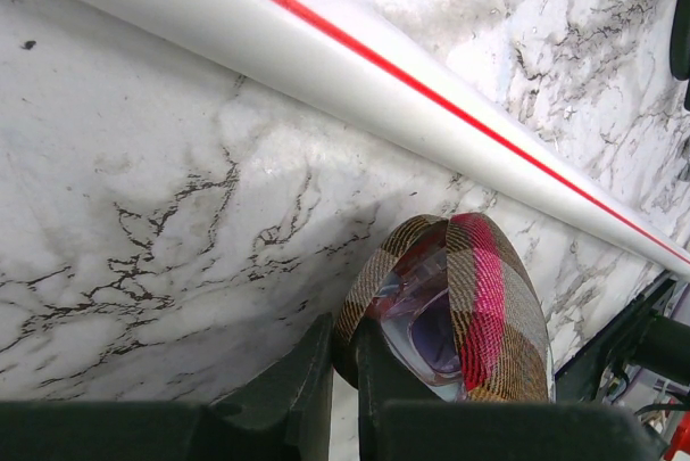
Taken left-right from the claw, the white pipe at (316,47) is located 0.3 cm left.
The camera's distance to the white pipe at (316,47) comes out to 8.7 cm.
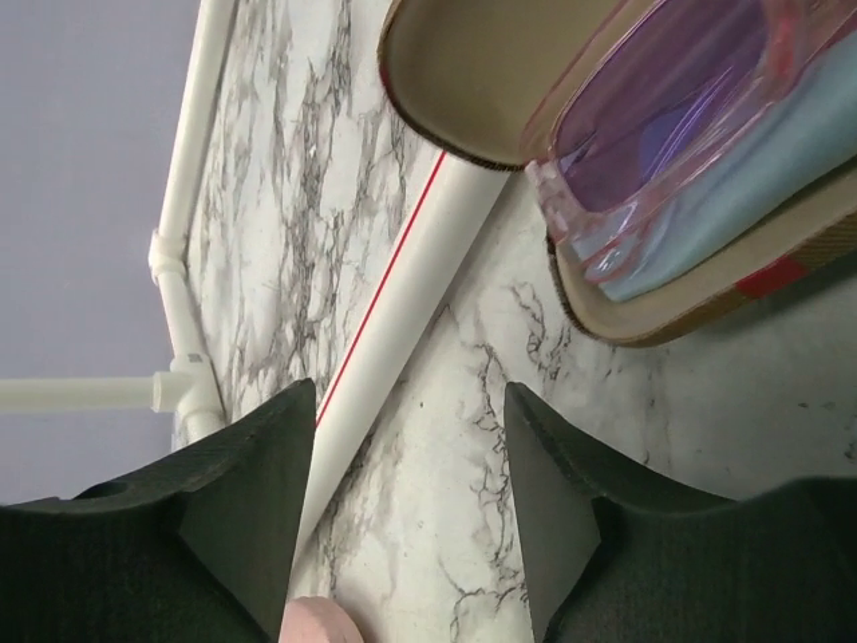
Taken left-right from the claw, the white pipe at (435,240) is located 0.8 cm right.
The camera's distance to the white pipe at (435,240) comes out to 17.6 cm.
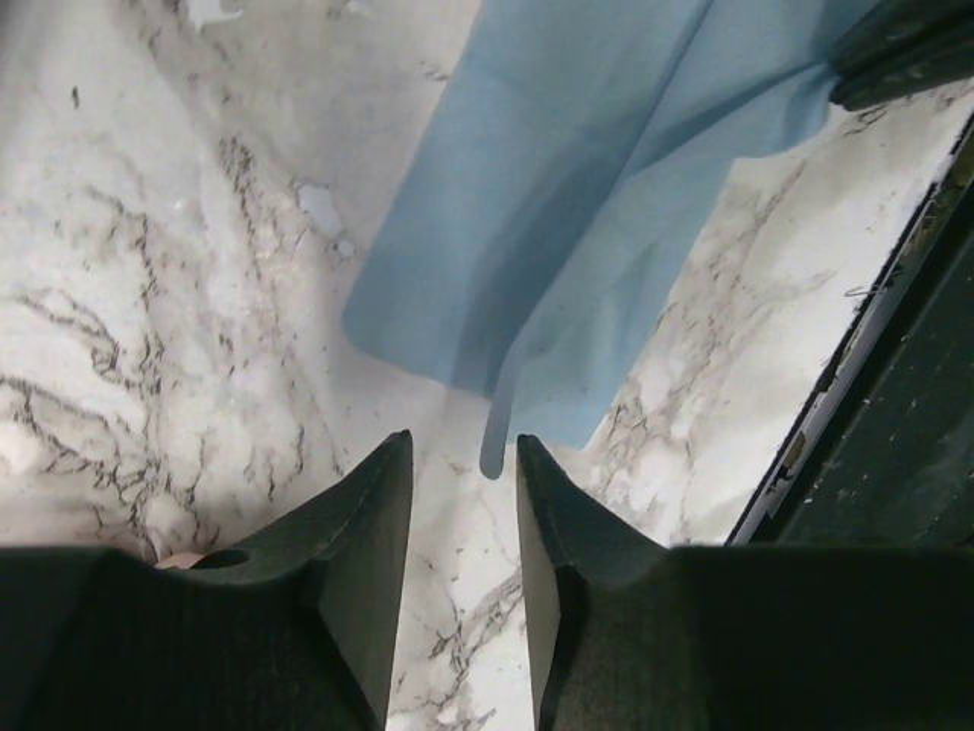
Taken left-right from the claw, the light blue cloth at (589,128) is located 2.9 cm right.
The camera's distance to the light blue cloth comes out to 13.3 cm.
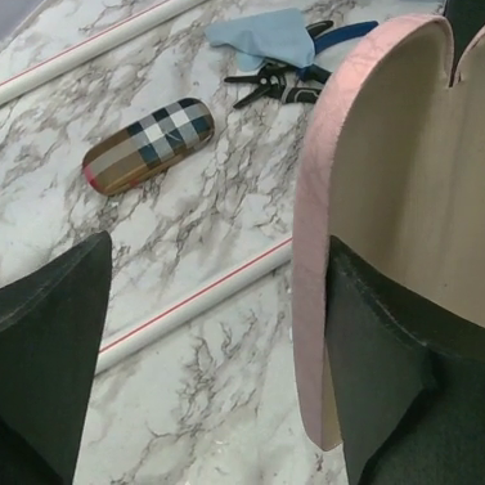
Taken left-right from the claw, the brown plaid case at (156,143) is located 8.2 cm left.
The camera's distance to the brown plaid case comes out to 56.5 cm.
